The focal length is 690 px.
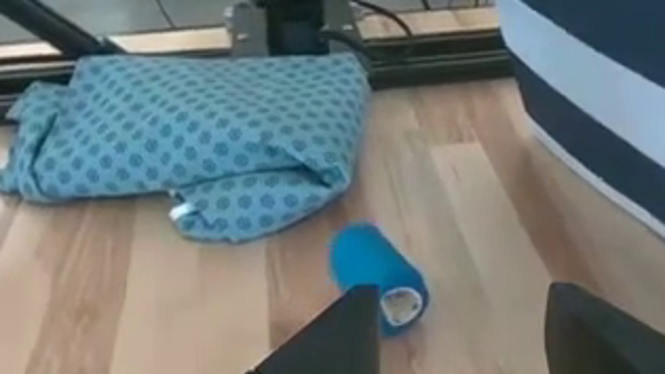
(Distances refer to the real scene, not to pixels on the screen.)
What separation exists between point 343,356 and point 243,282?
1.205ft

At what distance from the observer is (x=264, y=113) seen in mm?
486

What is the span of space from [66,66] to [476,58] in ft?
1.253

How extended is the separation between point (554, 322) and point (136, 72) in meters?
0.504

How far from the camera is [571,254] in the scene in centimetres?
43.6

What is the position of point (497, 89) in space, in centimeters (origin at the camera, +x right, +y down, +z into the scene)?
(15.4, -9.1, 63.0)

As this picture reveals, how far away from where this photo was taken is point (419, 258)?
0.446 m

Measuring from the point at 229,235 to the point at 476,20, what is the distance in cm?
39.4

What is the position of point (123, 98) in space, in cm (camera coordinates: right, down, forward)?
(-15.5, -6.6, 53.1)

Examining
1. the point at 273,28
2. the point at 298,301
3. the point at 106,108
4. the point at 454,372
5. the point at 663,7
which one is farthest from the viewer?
the point at 273,28

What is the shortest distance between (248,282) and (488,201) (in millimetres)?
180

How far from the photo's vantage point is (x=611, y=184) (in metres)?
0.451

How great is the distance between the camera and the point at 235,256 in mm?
461

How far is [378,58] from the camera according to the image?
66.4 centimetres

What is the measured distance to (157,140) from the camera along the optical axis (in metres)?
0.492

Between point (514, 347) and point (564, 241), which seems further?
point (564, 241)

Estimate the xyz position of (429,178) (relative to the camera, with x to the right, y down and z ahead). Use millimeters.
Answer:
(75, -6, 520)

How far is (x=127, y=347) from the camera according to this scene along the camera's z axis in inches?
15.80

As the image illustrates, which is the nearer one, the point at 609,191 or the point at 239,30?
the point at 609,191

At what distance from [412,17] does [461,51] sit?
0.311 ft

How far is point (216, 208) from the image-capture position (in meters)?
0.471

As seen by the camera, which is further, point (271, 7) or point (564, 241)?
point (271, 7)

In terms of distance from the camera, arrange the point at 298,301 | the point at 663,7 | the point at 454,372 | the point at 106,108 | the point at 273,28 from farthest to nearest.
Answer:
the point at 273,28, the point at 106,108, the point at 298,301, the point at 454,372, the point at 663,7
